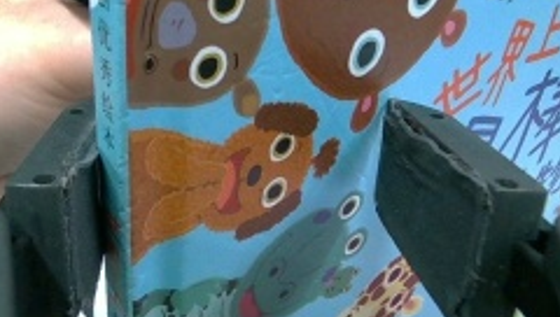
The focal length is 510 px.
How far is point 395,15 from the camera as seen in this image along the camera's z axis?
89mm

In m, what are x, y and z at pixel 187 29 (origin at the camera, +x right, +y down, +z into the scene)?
(-0.012, -0.017, 0.065)

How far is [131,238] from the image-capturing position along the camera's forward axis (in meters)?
0.076

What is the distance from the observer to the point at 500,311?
0.082 metres

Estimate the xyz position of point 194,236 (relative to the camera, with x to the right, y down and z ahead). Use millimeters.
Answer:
(-14, 13, 85)

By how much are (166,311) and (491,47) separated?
0.090 meters

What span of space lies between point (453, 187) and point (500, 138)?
0.297 ft

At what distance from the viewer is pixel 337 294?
137 millimetres

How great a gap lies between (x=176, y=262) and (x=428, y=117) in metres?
0.051

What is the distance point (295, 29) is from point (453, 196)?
1.39 inches

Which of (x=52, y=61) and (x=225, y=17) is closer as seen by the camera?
(x=225, y=17)

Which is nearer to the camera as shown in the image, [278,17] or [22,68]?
[278,17]

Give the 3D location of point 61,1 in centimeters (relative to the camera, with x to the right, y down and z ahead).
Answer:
(-6.9, -5.0, 15.1)

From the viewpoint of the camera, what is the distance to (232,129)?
0.257 ft

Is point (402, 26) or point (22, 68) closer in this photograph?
point (402, 26)

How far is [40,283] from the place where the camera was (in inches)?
2.79

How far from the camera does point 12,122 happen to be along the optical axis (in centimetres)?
15.0

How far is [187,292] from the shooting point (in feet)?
0.296

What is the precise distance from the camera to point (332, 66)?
85mm

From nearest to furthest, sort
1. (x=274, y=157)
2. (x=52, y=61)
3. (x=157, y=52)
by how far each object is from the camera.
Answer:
1. (x=157, y=52)
2. (x=274, y=157)
3. (x=52, y=61)

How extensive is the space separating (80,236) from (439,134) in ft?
0.199

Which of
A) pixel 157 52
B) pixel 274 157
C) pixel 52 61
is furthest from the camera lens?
pixel 52 61
